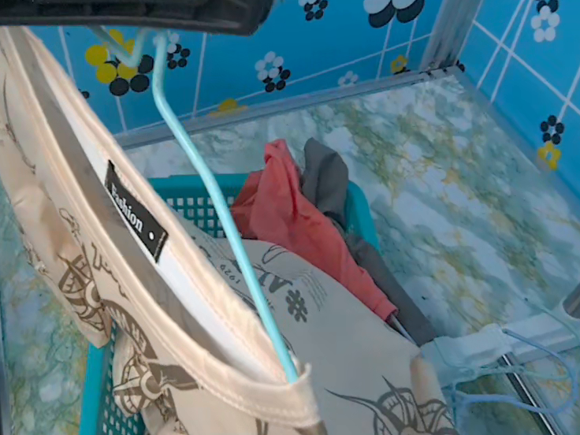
### I'm checking: point (528,332) further than 90 cm from the camera? Answer yes or no.
no

### Give me the depth of point (524,300). A rough figure will do. Reply in plain English.
It's 65 cm away.

### How far is point (393,239) from where the picture was taken? A rough figure will do. Reply in plain English.
Roughly 67 cm from the viewpoint.

### Let me know the depth of point (470,51). A rough figure will do. Reply in plain English.
Depth: 89 cm.

